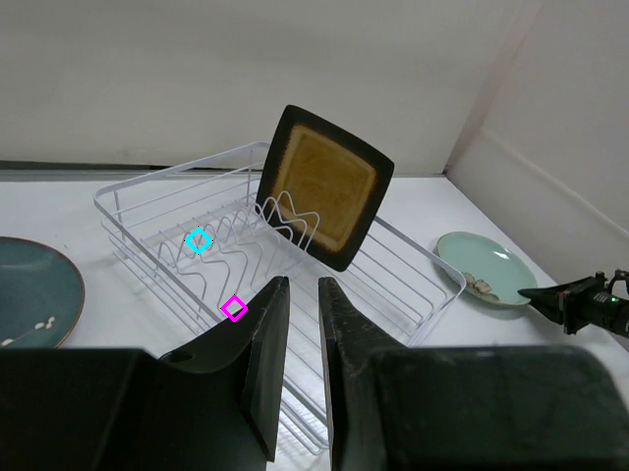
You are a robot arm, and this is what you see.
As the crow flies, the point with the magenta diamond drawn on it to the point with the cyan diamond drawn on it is 14.0 centimetres.
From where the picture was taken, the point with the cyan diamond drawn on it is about 59.9 centimetres away.
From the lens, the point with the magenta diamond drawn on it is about 52.2 centimetres away.
